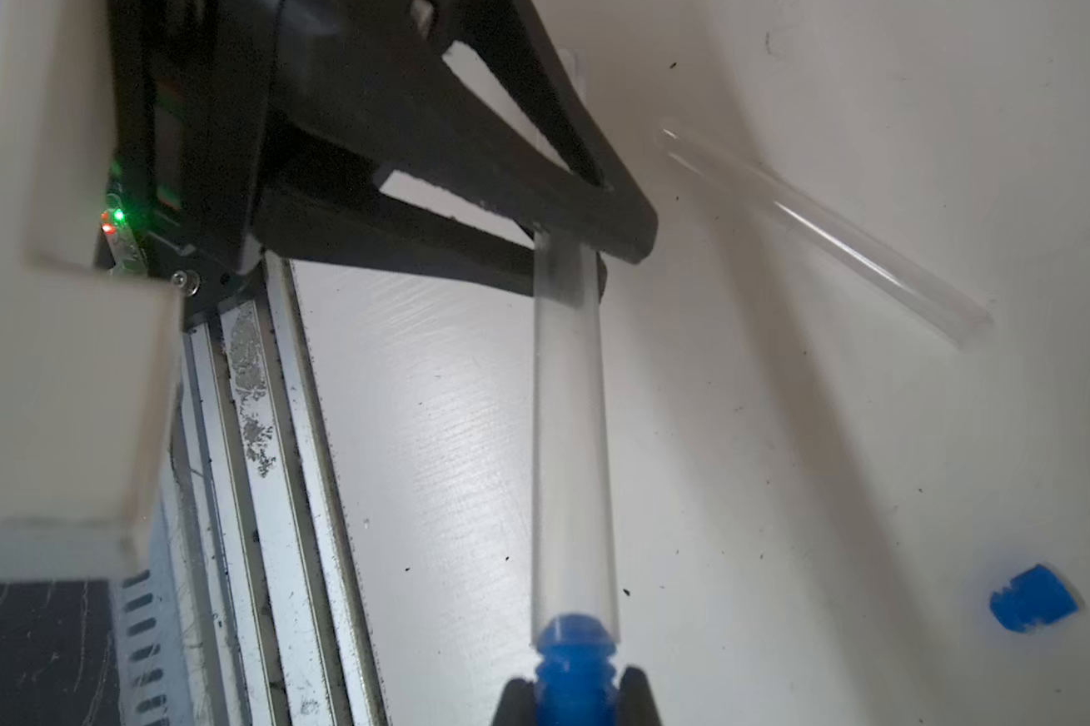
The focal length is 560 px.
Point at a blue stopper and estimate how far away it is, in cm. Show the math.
Location: (576, 695)
Edge pixels: (536, 700), (614, 700)
Size in the image = 614 - 536 = 78 px
Actual size ≈ 1.2 cm
Distance = focal length · actual size / size in the image = 560 · 1.2 / 78 = 8.6 cm
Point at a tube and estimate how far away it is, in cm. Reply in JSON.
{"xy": [943, 306], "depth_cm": 21.8}
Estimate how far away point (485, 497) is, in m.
0.246
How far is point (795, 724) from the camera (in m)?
0.206
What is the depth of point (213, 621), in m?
0.265
